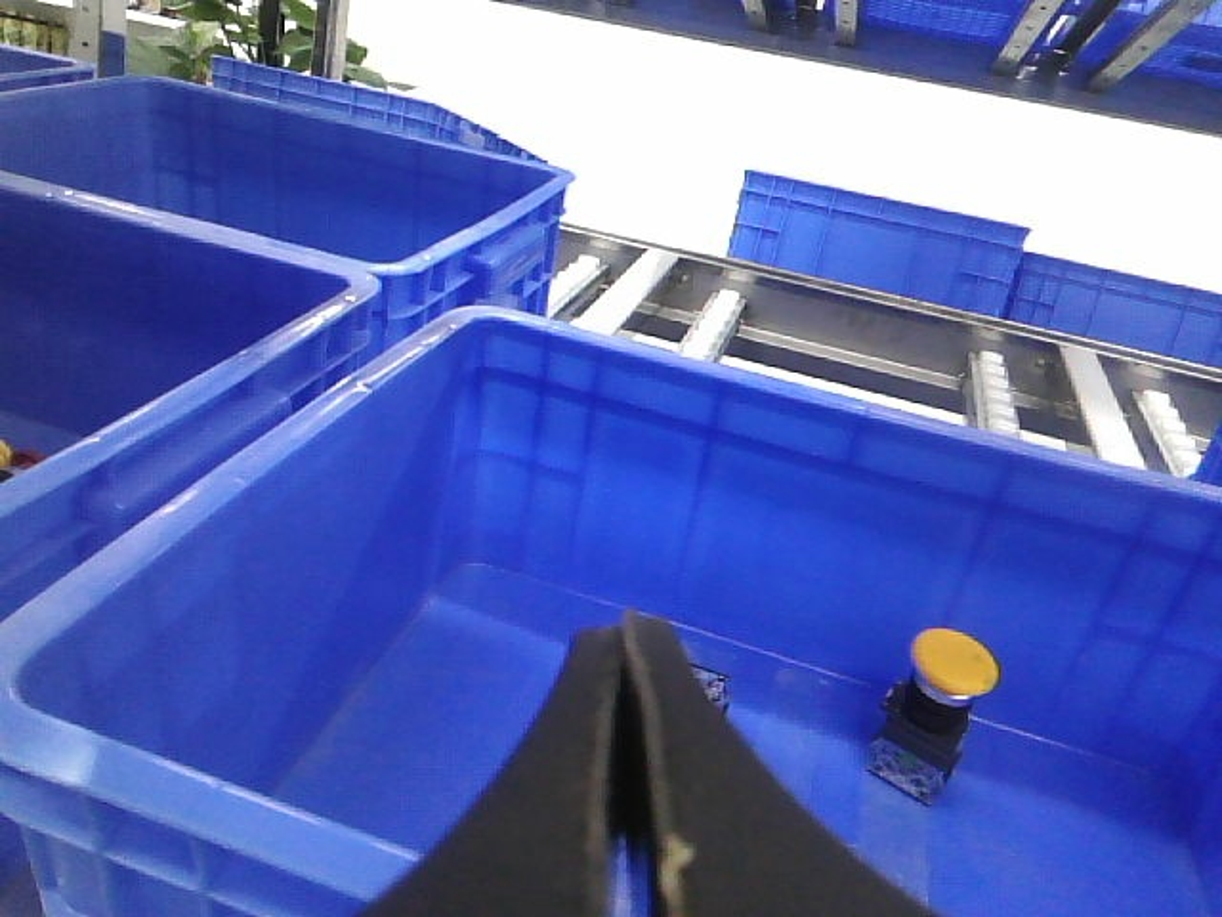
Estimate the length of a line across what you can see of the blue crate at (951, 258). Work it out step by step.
Physical span ≈ 34.3 cm
Edges: (737, 212), (1013, 272)
Apparent span = √((1013 − 737)² + (272 − 212)²) = 282 px
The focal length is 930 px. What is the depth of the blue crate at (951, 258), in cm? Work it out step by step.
Distance = focal length × physical span ÷ apparent span = 930 × 34.3 ÷ 282 = 113.1 cm
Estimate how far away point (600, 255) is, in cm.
110.3
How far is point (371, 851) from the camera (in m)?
0.215
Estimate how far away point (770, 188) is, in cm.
118.4
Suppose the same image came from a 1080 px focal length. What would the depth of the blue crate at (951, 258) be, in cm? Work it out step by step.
Distance = focal length × physical span ÷ apparent span = 1080 × 34.3 ÷ 282 = 131.4 cm
